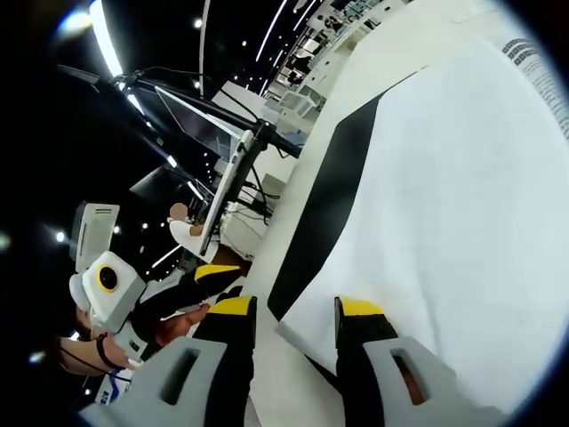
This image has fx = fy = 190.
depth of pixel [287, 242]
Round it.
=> 10 in
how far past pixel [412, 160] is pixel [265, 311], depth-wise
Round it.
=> 4 in
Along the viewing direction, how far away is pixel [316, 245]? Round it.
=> 7 in
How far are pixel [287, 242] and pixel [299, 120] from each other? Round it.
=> 131 in
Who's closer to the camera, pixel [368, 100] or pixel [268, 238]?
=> Pixel [368, 100]
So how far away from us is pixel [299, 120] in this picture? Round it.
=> 121 in
